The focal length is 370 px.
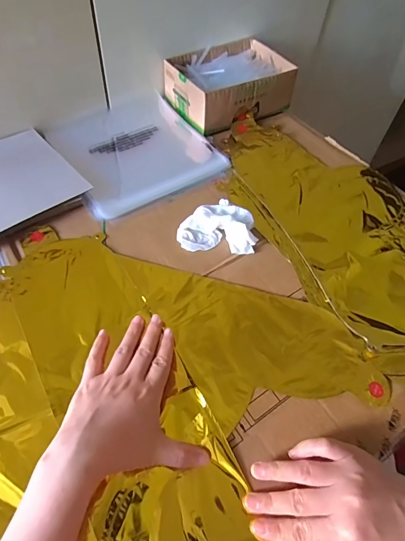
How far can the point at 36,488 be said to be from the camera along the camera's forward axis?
260 mm

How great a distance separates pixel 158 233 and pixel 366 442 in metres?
0.321

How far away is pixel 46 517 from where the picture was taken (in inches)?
9.74

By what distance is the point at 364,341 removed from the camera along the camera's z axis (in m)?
0.395

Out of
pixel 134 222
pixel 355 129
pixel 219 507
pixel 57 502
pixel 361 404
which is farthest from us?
pixel 355 129

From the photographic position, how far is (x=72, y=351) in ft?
1.213

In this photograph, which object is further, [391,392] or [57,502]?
[391,392]

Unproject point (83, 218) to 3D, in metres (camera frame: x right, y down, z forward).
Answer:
(-0.154, -0.067, 0.474)

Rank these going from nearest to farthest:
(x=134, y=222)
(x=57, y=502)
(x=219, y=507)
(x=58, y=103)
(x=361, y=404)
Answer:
(x=57, y=502), (x=219, y=507), (x=361, y=404), (x=134, y=222), (x=58, y=103)

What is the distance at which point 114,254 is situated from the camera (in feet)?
1.459

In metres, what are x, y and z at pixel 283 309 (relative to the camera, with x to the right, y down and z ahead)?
(0.092, 0.044, 0.415)

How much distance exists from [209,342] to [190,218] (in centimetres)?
16.1

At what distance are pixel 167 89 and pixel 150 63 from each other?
4.10 inches

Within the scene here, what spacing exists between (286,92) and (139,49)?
0.920 ft

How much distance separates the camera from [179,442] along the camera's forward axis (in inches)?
12.55

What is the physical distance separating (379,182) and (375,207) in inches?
2.06

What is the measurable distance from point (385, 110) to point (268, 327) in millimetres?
1145

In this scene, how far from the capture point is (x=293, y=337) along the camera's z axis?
0.396 m

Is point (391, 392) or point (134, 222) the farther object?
point (134, 222)

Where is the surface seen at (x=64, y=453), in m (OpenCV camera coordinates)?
(-0.103, 0.136, 0.274)

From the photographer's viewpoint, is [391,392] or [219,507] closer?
[219,507]

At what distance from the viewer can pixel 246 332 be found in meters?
0.396

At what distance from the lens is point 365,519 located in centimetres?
27.2
